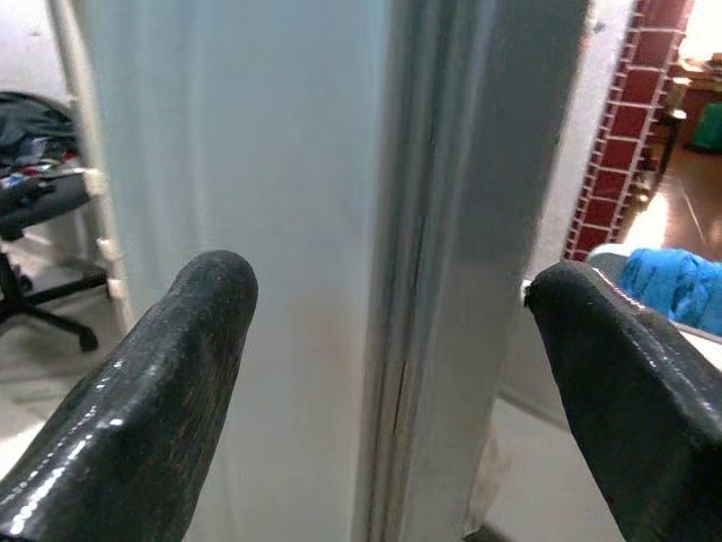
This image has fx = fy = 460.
### What is the distance between the camera and the spot at (495,151)? Reply in plain English.
The estimated depth of the spot at (495,151) from the camera is 9.4 cm.

### Which one is farther, camera-wise: the spot at (604,282) or the spot at (466,326)? Reply in plain English.
Out of the spot at (604,282) and the spot at (466,326), the one further from the camera is the spot at (466,326).

### Can you tell how far the spot at (565,374) is from the camera? Reply in plain English.
The camera is separated from the spot at (565,374) by 8.7 cm.

